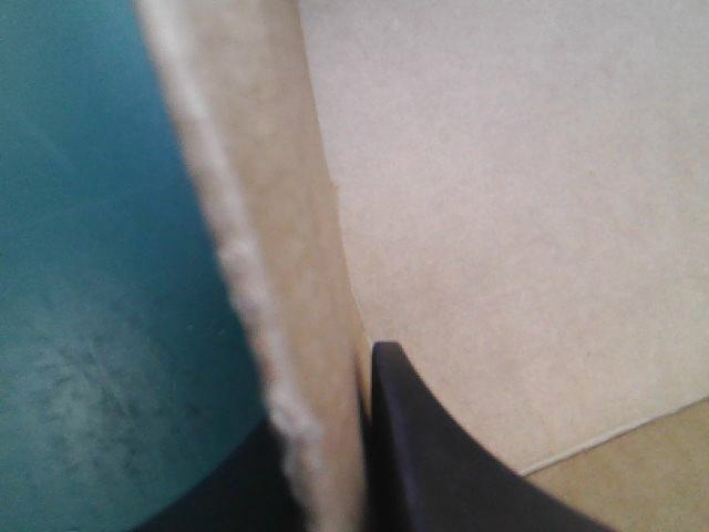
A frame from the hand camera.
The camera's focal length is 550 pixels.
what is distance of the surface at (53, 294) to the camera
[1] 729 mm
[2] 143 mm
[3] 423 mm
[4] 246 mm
[2]
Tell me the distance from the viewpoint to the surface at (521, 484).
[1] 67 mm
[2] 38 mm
[1]
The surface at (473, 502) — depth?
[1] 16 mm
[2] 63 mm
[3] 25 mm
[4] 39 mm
[2]
